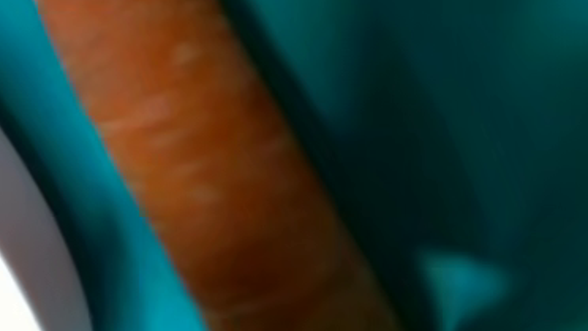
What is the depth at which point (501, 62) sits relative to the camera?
6.6 centimetres

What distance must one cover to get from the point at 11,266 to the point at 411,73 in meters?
0.063

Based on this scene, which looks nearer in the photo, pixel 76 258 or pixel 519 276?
pixel 519 276

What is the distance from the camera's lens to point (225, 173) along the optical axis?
73 millimetres

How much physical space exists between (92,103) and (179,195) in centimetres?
1.8

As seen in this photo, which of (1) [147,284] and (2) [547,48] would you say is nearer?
(2) [547,48]

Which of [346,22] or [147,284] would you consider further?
[147,284]

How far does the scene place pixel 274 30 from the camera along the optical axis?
0.072m

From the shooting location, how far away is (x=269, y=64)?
0.074 m

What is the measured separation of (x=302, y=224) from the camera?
0.075 m

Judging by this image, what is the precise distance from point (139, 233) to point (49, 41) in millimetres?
34

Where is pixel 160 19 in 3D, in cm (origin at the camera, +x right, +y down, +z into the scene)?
(-1.7, -1.8, 6.9)

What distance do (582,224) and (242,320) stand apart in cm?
5.4

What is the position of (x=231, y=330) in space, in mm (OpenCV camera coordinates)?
(-10, 26, 80)

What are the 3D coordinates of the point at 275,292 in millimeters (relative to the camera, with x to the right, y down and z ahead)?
(-3, 19, 76)

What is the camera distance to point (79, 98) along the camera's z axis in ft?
0.260

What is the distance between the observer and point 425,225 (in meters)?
0.080

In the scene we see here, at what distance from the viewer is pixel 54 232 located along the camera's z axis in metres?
0.090

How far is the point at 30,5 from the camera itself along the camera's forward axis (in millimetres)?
79

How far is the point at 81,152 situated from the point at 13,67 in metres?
0.016
